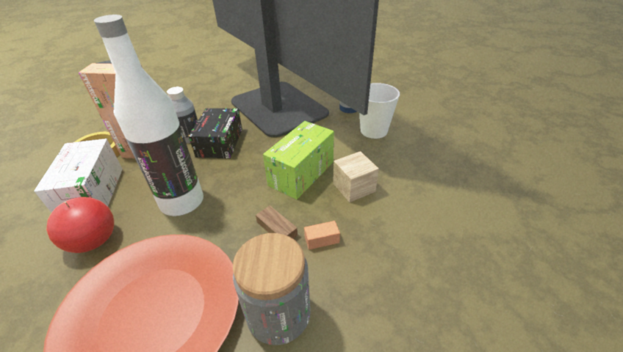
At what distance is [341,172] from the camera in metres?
0.56

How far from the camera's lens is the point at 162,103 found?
448mm

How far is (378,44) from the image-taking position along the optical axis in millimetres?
1125

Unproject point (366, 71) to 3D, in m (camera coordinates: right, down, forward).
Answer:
(0.084, -0.158, 0.499)

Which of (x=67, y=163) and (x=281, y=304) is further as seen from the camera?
(x=67, y=163)

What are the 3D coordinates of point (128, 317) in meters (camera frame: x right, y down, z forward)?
(-0.232, 0.181, 0.420)

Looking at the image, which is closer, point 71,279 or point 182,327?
point 182,327

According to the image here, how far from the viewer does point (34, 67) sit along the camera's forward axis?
1.04 m

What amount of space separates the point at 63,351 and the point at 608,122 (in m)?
1.06

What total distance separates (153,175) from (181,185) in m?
0.04

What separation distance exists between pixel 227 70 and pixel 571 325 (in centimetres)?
96.4

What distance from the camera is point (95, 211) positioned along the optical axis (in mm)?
479

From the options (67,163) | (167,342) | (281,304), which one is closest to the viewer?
(281,304)

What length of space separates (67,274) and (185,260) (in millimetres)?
169

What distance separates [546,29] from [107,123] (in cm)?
142.7

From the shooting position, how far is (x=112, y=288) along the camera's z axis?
0.45m

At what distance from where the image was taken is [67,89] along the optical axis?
36.36 inches

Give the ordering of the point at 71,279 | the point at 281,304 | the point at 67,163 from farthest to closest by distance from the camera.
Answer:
the point at 67,163 > the point at 71,279 > the point at 281,304

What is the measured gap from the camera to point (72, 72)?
1.01 m

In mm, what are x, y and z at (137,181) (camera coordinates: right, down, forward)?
(-328, 10, 623)

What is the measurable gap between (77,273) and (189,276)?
0.546 ft

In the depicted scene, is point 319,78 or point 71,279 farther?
point 319,78

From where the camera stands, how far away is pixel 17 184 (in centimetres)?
62.5
